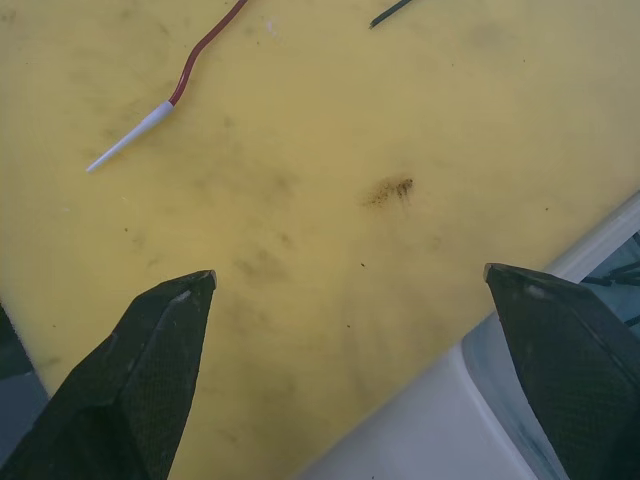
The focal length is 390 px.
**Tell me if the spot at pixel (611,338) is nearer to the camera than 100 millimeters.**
Yes

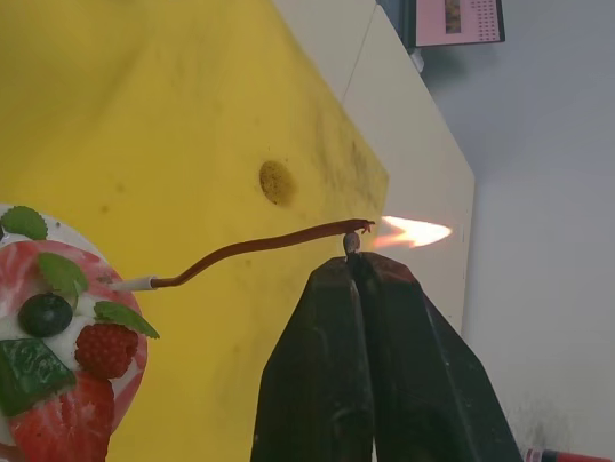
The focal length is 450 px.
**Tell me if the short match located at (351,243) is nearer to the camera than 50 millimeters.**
No

